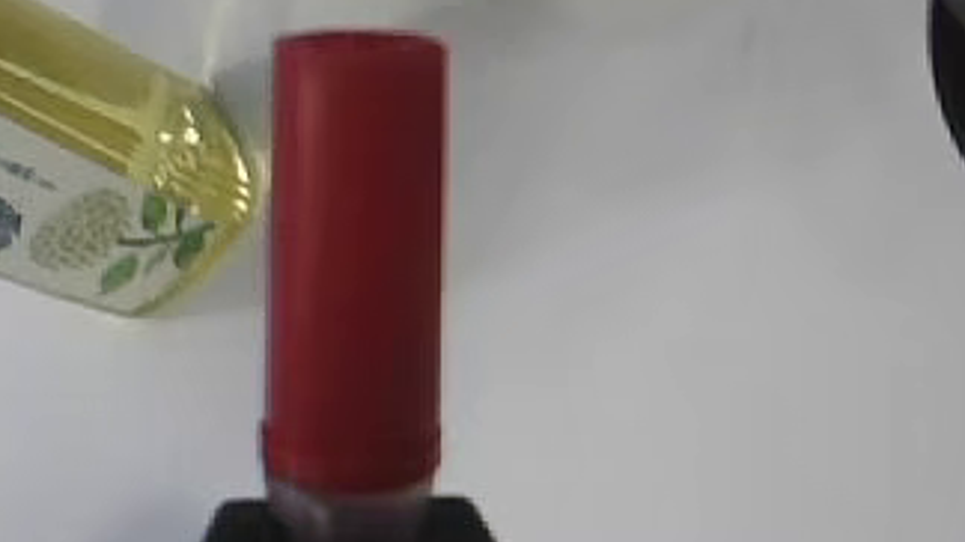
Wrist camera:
[request] Can the hand, opened 1.1 inches, get around the red cap?
(A) Yes
(B) No
[reply] A
[request] If I'm looking through this camera, how far away is the red cap?
(A) 2 inches
(B) 4 inches
[reply] B
